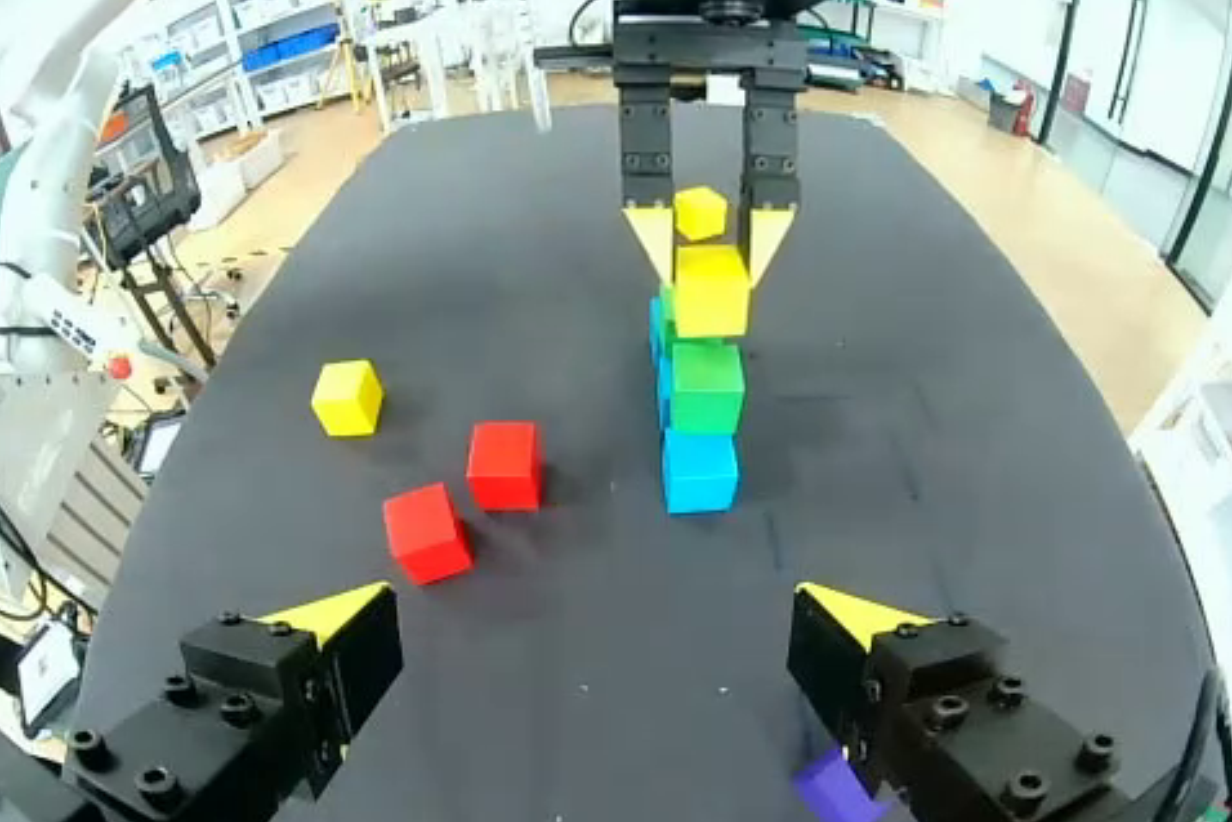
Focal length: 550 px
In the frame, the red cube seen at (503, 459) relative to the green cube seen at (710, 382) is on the left.
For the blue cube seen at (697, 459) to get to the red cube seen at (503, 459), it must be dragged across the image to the left.
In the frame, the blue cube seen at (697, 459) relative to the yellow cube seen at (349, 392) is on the right.
